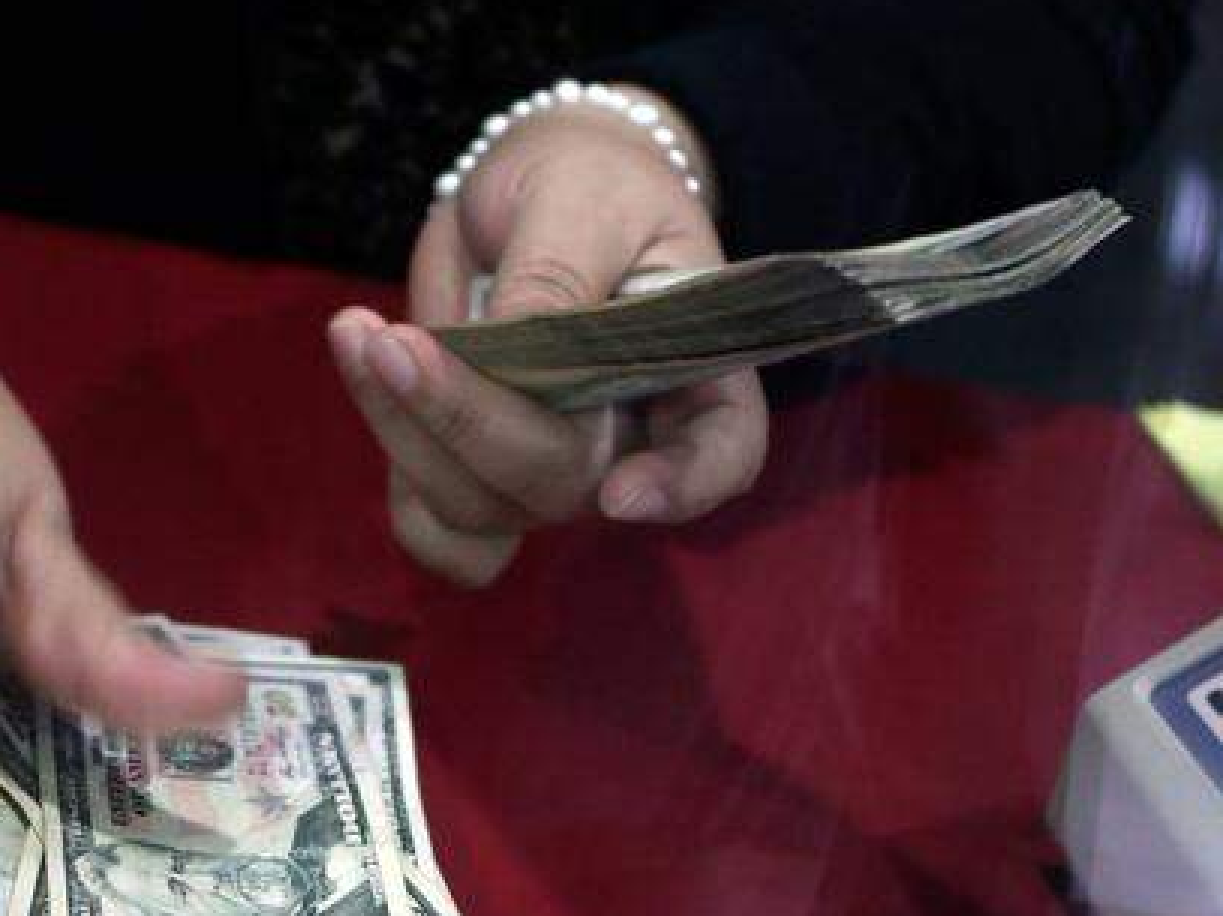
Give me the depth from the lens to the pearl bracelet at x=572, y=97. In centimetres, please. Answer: Approx. 68.0 centimetres
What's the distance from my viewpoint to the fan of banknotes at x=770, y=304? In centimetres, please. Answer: Approx. 46.9 centimetres
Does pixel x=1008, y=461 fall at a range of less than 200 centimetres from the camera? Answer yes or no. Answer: Yes
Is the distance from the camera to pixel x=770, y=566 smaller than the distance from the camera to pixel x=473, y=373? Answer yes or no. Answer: No
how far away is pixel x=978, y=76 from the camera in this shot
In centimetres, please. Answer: Approx. 73.1 centimetres
